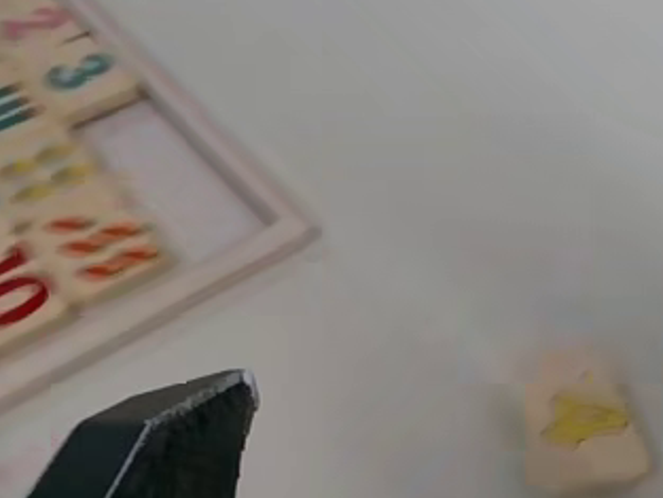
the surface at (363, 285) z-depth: 22.0 centimeters
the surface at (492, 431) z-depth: 18.5 centimeters
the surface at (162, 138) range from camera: 26.6 centimeters
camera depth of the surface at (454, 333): 20.6 centimeters
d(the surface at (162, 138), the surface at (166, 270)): 5.4 centimeters
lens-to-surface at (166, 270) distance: 22.9 centimeters
